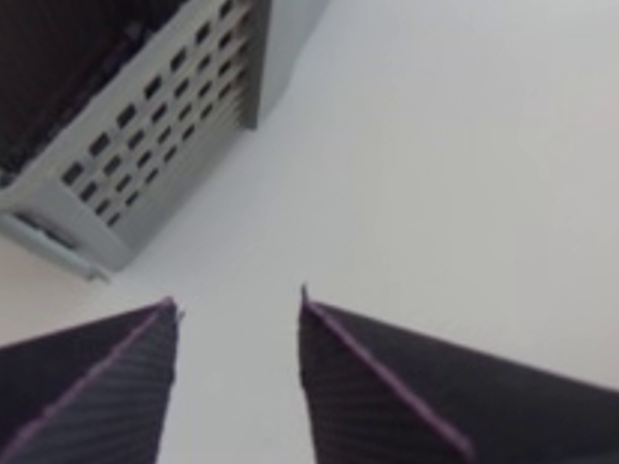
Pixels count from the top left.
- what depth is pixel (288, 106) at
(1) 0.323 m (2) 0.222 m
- 2
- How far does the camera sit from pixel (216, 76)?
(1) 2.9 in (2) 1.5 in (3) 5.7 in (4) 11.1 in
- 3
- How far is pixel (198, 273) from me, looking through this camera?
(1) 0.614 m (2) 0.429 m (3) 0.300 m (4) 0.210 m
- 4
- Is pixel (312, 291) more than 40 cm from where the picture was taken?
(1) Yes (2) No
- 2
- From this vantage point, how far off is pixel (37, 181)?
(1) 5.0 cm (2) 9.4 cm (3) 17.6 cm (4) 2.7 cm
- 2
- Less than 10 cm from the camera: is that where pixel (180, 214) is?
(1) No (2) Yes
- 1
